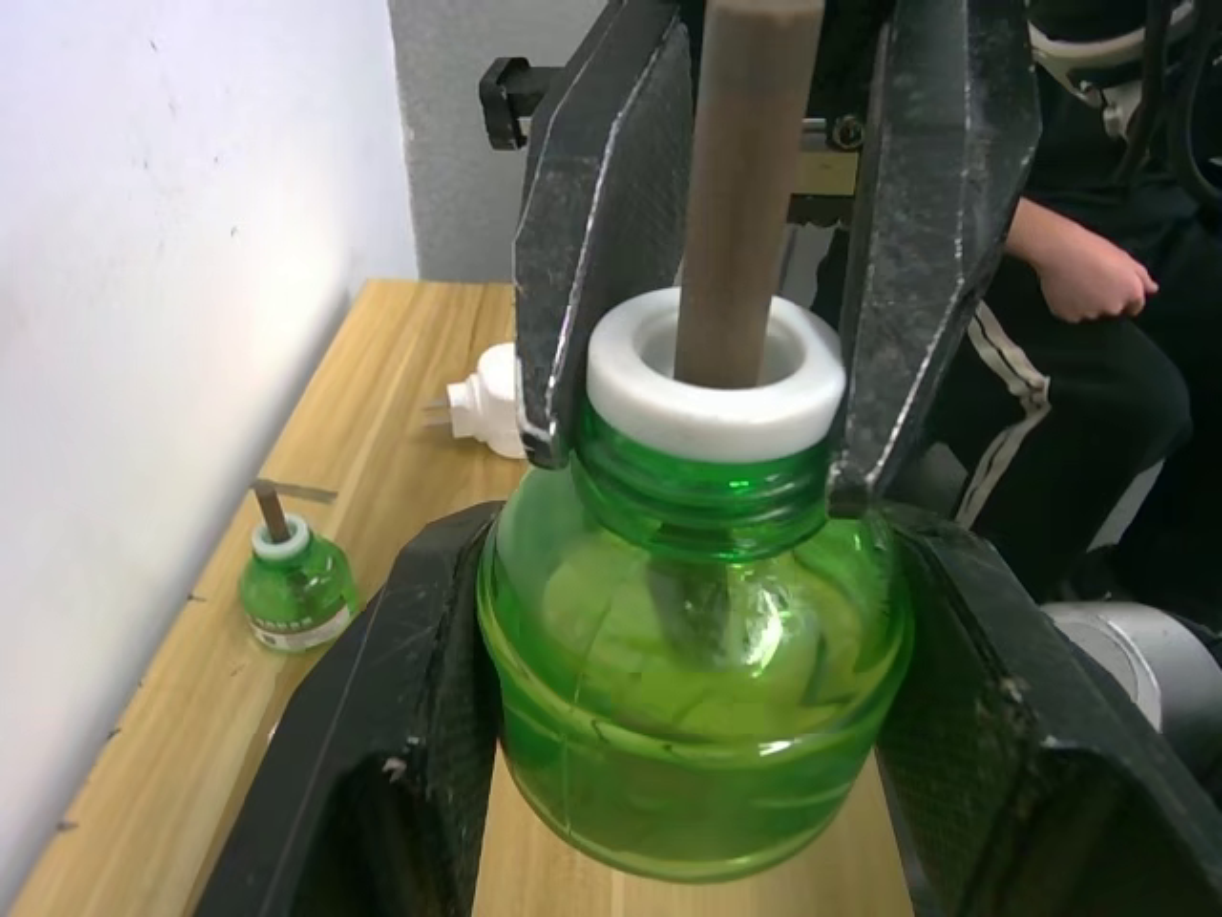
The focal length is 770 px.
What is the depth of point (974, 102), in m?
0.07
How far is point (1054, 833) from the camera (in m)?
0.06
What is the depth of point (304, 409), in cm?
46.9
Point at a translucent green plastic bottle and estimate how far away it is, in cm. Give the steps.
Position in the image: (697, 639)
Endpoints: (482, 622), (897, 685)
Span in the image = √((897 - 482)² + (685 - 622)²) = 420 px
True span ≈ 3.9 cm
Depth = focal length · true span / span in the image = 770 · 3.9 / 420 = 7.2 cm
